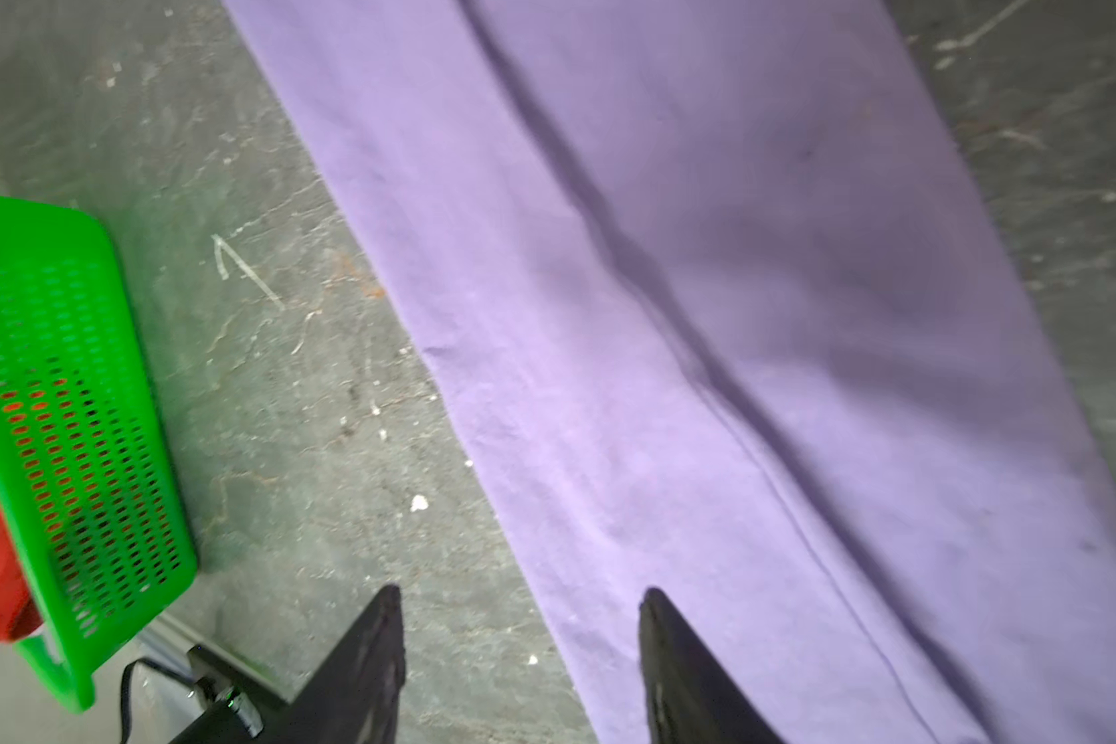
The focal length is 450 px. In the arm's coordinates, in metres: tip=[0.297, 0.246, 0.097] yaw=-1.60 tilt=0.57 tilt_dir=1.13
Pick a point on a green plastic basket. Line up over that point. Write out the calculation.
Green plastic basket: at (25, 362)
Where the gripper would land: (633, 446)
Error right in the image ≈ -0.370 m
Error up in the image ≈ -0.004 m
Image right, in the arm's axes = (cos(yaw), sin(yaw)) = (cos(-1.60), sin(-1.60)) = (-0.029, -1.000)
Image up, in the arm's axes = (-sin(yaw), cos(yaw)) = (1.000, -0.029)
Move = error right × image right + error up × image up = -0.370 × (-0.029, -1.000) + (-0.004) × (1.000, -0.029) = (0.007, 0.370) m
Goal = tip + move = (0.297, 0.246) + (0.007, 0.370) = (0.304, 0.616) m
Length of the move = √(0.007² + 0.370²) = 0.370 m
Lined up before moving (within 0.02 m)? 0.370 ≥ 0.02, so no
